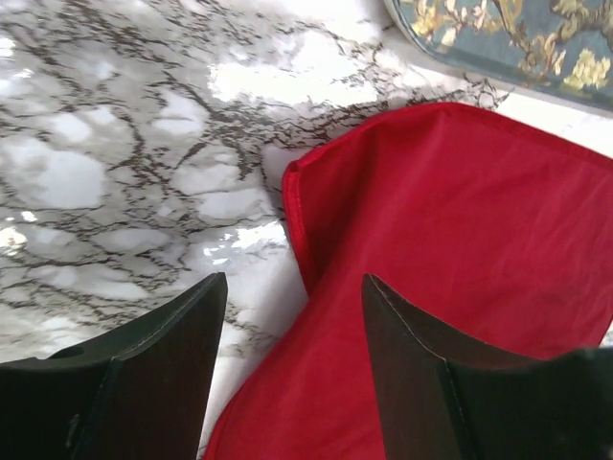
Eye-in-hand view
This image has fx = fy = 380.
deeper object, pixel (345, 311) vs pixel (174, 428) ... pixel (345, 311)
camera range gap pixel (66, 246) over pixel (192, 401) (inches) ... 1.3
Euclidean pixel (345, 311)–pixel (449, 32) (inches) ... 5.9
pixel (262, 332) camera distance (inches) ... 7.7
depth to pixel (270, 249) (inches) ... 7.0
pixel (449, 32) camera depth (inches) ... 6.9
